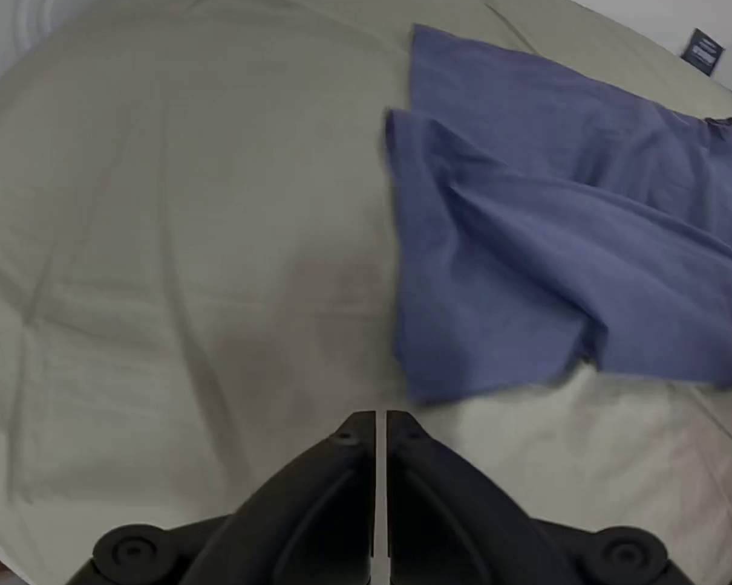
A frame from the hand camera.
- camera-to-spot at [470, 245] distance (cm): 18
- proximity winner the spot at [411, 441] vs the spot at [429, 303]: spot at [411, 441]
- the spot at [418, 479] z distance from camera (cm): 8
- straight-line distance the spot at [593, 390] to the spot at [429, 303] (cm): 10
